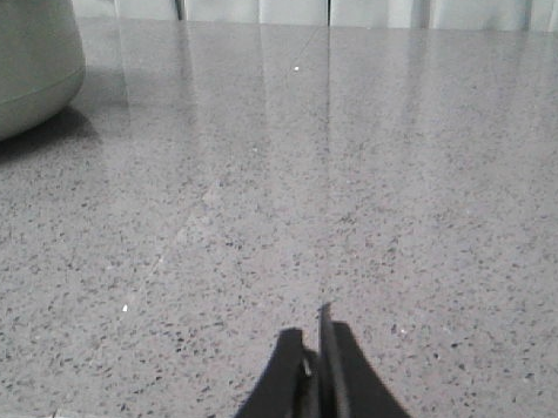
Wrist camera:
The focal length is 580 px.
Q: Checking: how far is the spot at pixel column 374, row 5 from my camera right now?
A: Somewhere near 28.6 in.
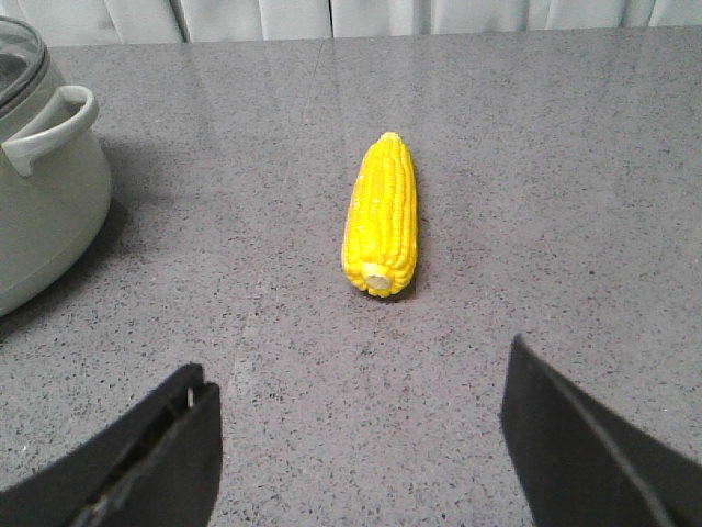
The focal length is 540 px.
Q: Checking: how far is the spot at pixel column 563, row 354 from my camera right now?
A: Somewhere near 13.2 in.
